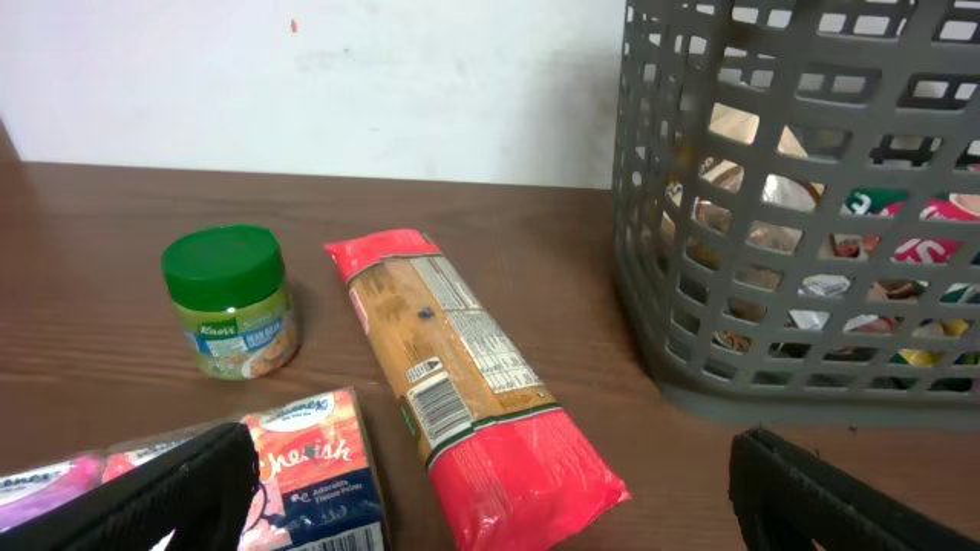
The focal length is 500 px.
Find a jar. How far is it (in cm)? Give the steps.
Location: (222, 260)
Edges: (213, 229), (251, 377)
Span in pixels = √((251 - 213)² + (377 - 229)²) = 153 px
True span ≈ 9.7 cm
Depth = focal length × true span / span in pixels = 500 × 9.7 / 153 = 31.7 cm
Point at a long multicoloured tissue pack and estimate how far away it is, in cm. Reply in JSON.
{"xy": [317, 505], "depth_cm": 20.1}
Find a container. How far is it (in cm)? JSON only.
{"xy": [893, 123], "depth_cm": 19.1}
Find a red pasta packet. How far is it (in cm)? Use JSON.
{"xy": [525, 481], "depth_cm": 23.9}
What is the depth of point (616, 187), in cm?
40.9
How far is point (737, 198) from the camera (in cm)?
22.7
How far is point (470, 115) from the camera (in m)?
0.575
